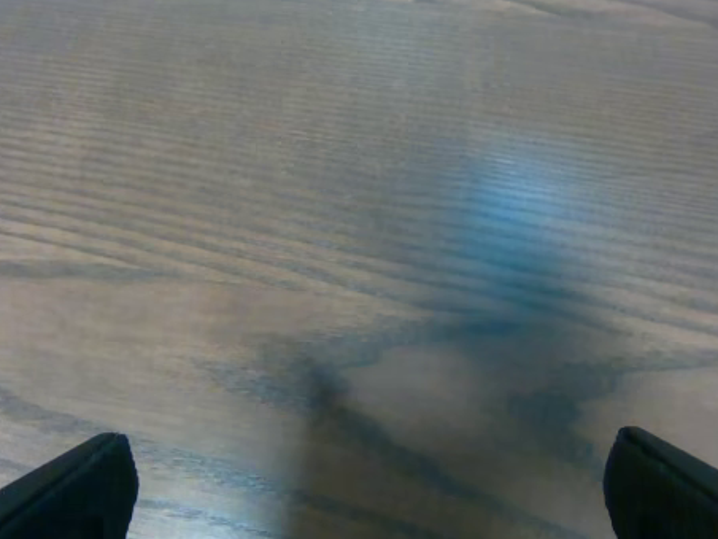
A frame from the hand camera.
[request] What's the range from the camera to the spot at pixel [151, 285]?
[reply] 21.5 centimetres.
[request] Along the viewing direction, how far away is the spot at pixel [493, 490]?
[reply] 17.9 centimetres.
[request] Do you think the spot at pixel [127, 291] or the spot at pixel [111, 56] is closer to the camera?
[reply] The spot at pixel [127, 291].
[request] Find the distance between the spot at pixel [291, 473] and the spot at pixel [180, 339].
[reply] 6.8 centimetres.
[request] Could you estimate how far the spot at pixel [291, 473] is from the camera?
[reply] 18.3 centimetres.
[request] For this image, is the spot at pixel [131, 234] less than 30 centimetres away from the camera? True or false?
[reply] True.
